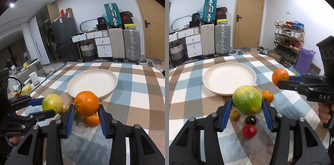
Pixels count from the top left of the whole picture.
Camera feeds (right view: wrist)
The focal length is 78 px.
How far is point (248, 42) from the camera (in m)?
2.721
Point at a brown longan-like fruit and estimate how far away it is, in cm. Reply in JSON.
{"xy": [234, 115], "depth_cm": 19.3}
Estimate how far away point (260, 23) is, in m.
2.369
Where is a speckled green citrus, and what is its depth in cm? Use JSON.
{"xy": [247, 101], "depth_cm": 10.5}
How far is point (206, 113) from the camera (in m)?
0.212
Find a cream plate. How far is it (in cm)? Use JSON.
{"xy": [249, 72], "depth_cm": 40.0}
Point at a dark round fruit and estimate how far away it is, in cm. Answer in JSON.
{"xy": [251, 120], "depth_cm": 18.7}
